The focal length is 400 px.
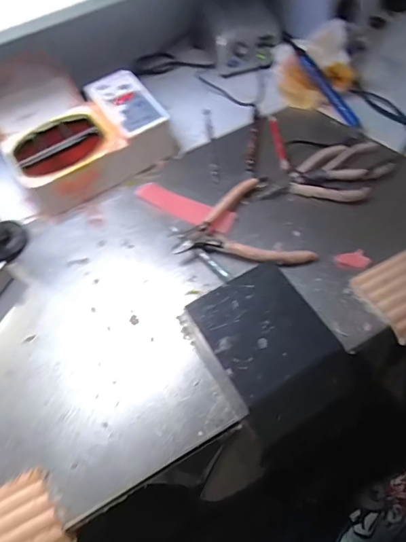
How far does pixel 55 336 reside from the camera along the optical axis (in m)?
0.407

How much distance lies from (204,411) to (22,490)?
15.9 centimetres

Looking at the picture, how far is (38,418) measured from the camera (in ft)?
1.202

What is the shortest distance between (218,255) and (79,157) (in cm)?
22.2

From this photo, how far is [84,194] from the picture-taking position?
0.504m

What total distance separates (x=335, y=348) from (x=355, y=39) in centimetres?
51.1

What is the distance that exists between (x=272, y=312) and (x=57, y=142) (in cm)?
36.4

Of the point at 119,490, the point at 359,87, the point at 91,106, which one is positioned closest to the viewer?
the point at 119,490

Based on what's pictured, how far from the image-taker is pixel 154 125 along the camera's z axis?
0.495m

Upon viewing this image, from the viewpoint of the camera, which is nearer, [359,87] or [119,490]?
[119,490]

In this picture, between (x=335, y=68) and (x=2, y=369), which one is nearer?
(x=2, y=369)

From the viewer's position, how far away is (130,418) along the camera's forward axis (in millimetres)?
358

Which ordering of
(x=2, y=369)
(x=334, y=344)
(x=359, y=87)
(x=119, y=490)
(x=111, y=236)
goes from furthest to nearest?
(x=359, y=87)
(x=111, y=236)
(x=2, y=369)
(x=119, y=490)
(x=334, y=344)

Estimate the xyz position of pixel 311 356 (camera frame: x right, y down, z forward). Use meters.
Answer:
(0.078, 0.061, 0.289)

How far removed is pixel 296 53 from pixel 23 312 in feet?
1.626

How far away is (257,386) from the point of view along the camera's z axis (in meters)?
0.279

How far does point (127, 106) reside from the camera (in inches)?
20.12

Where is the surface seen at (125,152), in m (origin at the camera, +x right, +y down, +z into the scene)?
(-0.096, -0.147, 0.501)

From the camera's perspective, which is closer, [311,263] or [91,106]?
[311,263]

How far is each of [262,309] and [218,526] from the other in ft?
1.039

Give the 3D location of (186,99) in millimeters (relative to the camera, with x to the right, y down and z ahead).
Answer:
(-25, -255, 601)

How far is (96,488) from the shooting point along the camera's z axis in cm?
33.3

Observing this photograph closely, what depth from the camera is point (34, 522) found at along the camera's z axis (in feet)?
1.037
